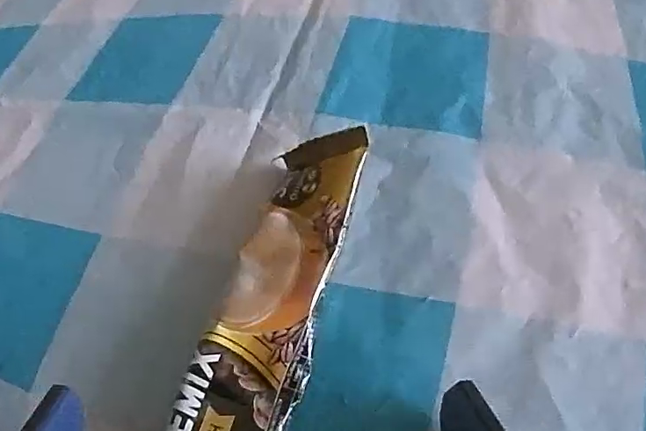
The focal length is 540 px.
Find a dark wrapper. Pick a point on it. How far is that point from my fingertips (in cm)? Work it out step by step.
Where the fingertips would meet: pixel (272, 399), depth ~ 12.9 cm
Dark wrapper: pixel (251, 364), depth ~ 12.9 cm
Ahead = object depth - fingertip depth = 12.9 - 12.9 = 0.0 cm
Right of the fingertips ~ -0.5 cm
Down from the fingertips ~ -0.9 cm
Total distance = sqrt(ahead**2 + right**2 + down**2) = sqrt(0.0**2 + (-0.5)**2 + (-0.9)**2) = 1.0 cm
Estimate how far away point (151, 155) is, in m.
0.185
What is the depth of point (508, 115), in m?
0.161
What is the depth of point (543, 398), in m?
0.117
